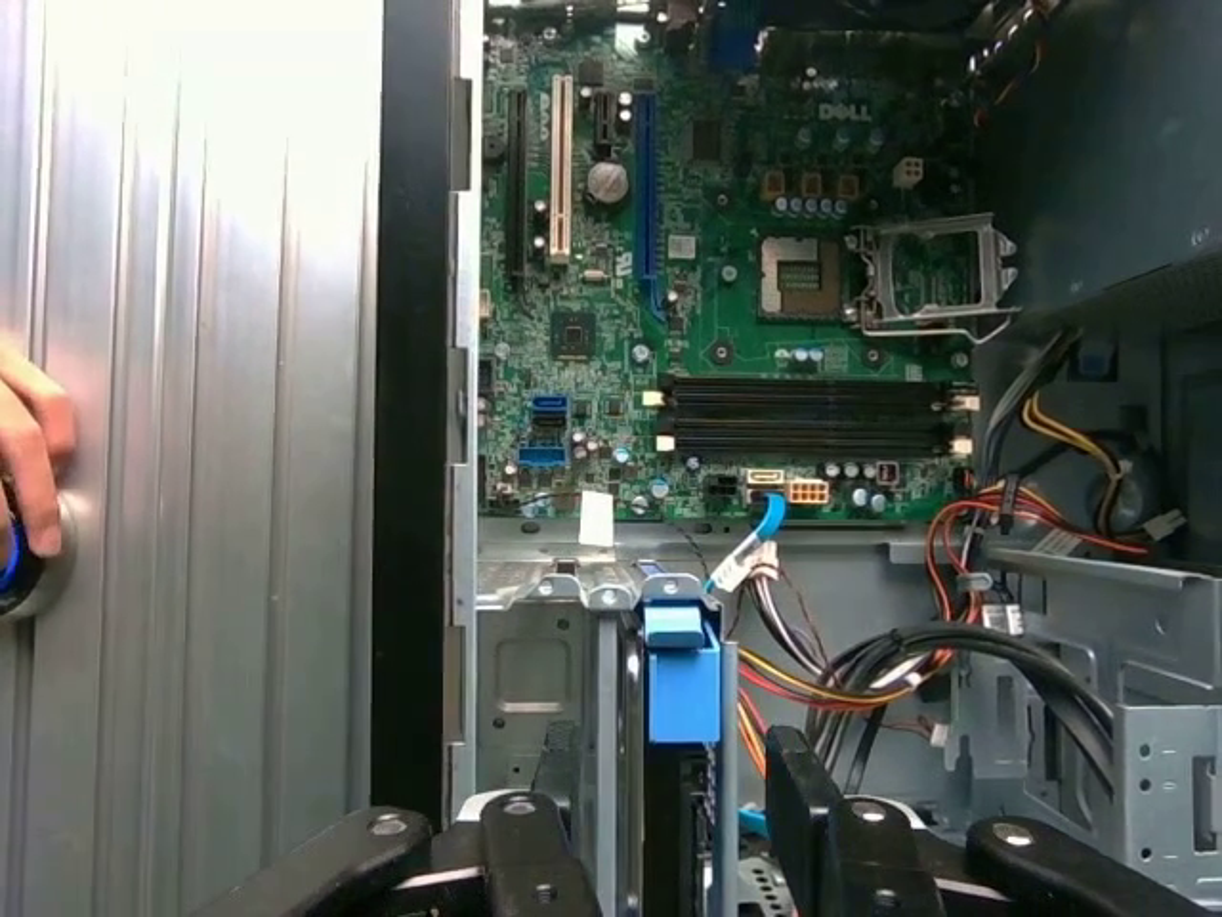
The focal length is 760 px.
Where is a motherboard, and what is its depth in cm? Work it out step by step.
Pixel: (722, 247)
Endpoints: (740, 517), (749, 54)
Span in pixels = sqrt((749 - 740)**2 + (517 - 54)**2) = 463 px
Physical span ~ 22.5 cm
Distance from the camera = focal length * physical span / span in pixels = 760 * 22.5 / 463 = 36.9 cm
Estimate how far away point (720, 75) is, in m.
0.367
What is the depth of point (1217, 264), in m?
0.254
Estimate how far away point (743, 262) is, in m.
0.365
